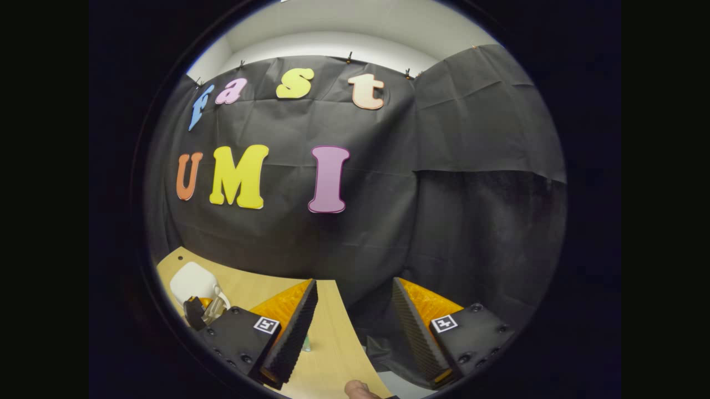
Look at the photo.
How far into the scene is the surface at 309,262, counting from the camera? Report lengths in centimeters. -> 81 cm.
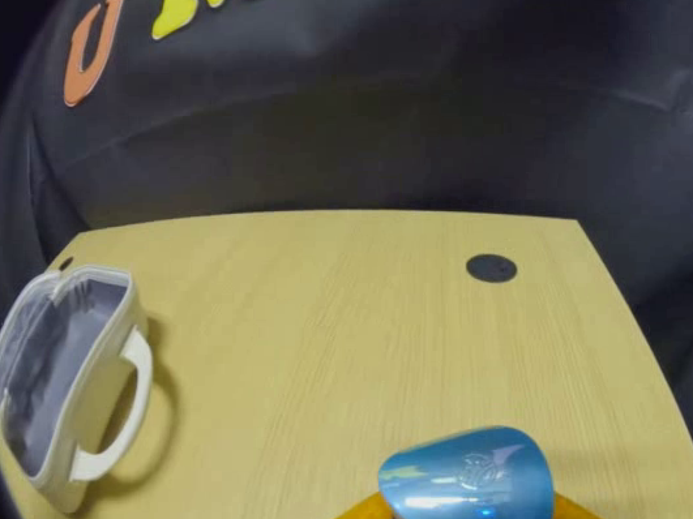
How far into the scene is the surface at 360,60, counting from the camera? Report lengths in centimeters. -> 53 cm.
